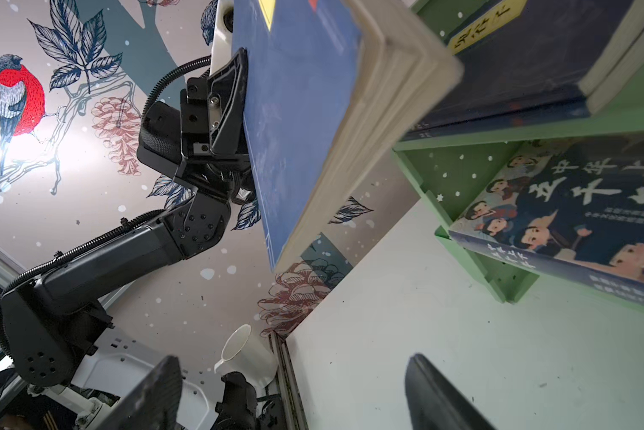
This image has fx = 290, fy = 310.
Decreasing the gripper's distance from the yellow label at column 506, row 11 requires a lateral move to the right.
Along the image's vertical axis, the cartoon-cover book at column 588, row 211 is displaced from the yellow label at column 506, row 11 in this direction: down.
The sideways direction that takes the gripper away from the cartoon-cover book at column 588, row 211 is left.
